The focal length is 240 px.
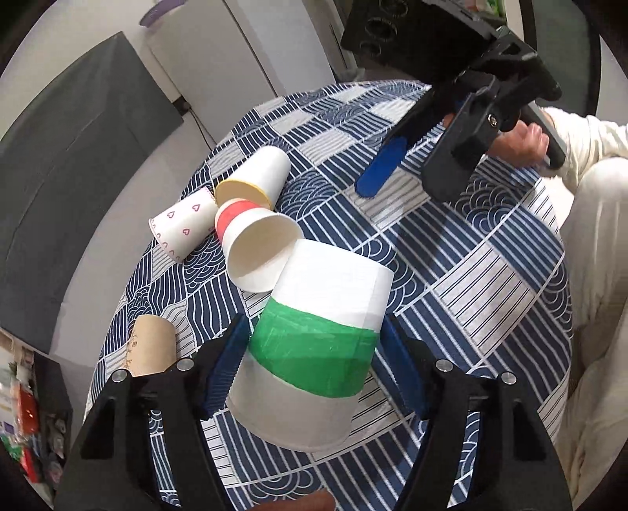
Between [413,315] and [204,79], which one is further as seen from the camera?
[204,79]

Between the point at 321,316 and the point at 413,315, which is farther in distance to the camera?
the point at 413,315

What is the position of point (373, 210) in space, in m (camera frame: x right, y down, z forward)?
(0.062, -0.047, 0.240)

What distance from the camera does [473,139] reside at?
0.221ft

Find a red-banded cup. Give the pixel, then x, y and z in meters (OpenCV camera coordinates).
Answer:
[255,244], at (-0.049, -0.010, 0.203)

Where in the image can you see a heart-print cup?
(185,228)

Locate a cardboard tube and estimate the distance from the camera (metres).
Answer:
[151, 350], 0.181 metres

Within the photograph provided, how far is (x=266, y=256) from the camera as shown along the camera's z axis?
9.10 inches

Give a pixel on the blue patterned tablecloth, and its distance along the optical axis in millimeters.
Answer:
[471,256], 178 millimeters

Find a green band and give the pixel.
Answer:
(314, 346)

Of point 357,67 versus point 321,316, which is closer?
point 321,316

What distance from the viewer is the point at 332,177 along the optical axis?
0.942 ft

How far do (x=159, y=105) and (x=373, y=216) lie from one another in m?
1.05

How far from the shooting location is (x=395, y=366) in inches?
3.59

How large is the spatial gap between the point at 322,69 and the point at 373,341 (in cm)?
118.4

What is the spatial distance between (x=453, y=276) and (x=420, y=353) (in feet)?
0.41

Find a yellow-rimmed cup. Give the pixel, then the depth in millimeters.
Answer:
[259, 173], 245 millimeters

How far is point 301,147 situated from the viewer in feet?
1.16

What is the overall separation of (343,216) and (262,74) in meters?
0.74

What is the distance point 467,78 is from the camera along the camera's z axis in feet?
0.28

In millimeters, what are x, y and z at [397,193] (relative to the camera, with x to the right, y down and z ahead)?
(89, -67, 242)

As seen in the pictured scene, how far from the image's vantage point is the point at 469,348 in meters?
0.14

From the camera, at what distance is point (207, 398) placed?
0.06 m
